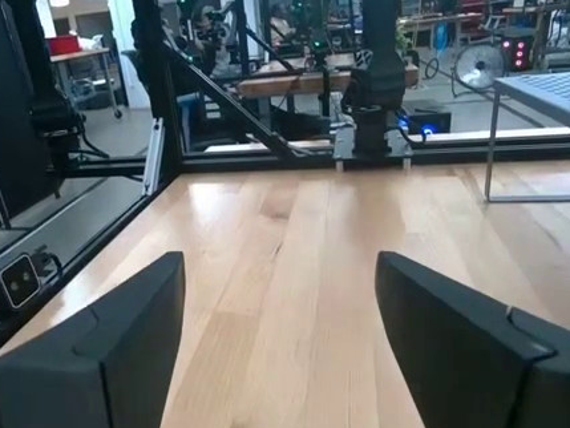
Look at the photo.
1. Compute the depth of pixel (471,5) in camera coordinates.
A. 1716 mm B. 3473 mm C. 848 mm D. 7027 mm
B.
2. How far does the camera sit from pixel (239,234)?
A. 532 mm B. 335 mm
A.
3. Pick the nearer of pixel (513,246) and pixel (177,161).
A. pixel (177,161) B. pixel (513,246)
B.
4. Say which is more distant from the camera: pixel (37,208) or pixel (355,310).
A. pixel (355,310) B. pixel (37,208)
B.
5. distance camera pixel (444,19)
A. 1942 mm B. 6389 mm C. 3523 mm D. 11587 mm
C.
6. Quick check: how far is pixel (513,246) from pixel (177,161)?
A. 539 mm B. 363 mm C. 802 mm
A.
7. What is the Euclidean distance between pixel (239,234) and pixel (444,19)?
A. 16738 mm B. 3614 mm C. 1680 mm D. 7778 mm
B.
